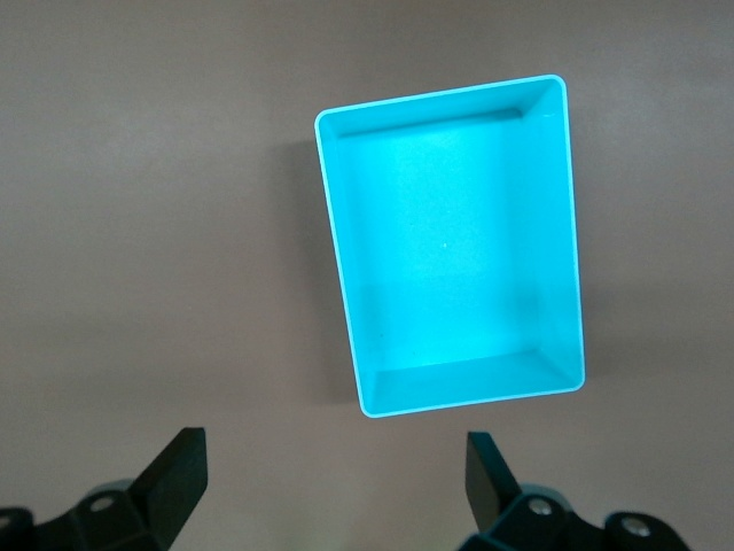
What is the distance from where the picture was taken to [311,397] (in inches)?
22.75

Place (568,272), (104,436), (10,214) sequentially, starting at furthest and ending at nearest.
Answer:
(104,436) > (10,214) > (568,272)

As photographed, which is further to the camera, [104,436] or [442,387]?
[104,436]

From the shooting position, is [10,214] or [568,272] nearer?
[568,272]

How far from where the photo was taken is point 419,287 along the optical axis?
553mm

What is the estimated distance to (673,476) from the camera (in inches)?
23.28

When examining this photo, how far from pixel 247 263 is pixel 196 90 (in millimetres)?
210

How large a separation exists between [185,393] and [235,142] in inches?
12.83

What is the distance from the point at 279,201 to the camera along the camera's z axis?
0.54 meters

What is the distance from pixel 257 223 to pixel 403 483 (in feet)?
1.29

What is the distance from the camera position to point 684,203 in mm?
530

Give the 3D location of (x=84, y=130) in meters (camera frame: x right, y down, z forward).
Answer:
(-0.339, -0.174, 0.522)

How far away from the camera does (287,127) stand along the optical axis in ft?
1.71

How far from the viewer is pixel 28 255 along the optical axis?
54.8cm

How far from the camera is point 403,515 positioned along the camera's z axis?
0.61 m

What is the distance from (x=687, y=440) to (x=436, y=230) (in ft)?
1.44

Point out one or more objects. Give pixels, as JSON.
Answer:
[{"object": "bin", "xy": [357, 299]}]

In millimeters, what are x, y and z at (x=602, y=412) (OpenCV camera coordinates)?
(305, 177, 577)
